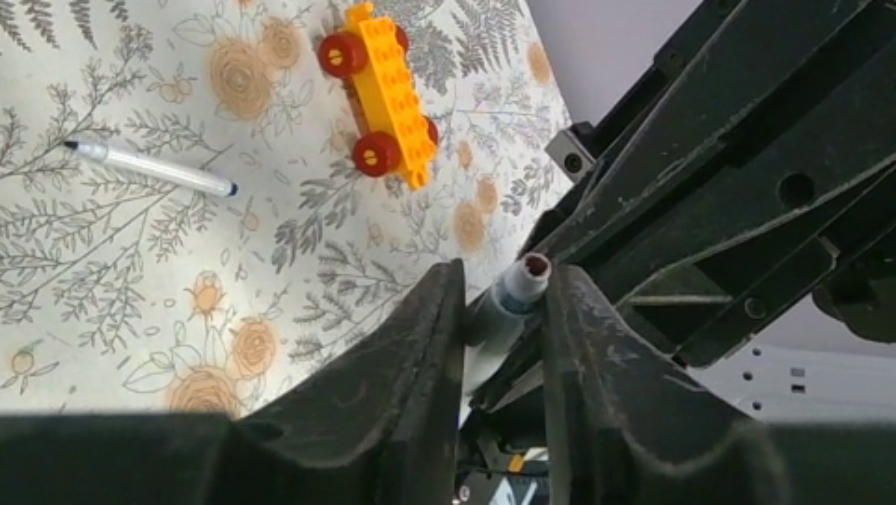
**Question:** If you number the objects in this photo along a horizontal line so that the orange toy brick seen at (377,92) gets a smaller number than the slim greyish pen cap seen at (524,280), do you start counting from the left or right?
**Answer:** left

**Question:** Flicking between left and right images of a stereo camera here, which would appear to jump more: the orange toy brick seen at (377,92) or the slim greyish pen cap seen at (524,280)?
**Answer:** the slim greyish pen cap

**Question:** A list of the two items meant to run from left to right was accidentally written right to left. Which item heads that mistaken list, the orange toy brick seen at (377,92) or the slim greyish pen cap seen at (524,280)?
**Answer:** the slim greyish pen cap

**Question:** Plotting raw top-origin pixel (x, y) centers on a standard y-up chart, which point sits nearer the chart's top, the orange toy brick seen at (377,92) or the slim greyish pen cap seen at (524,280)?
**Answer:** the slim greyish pen cap

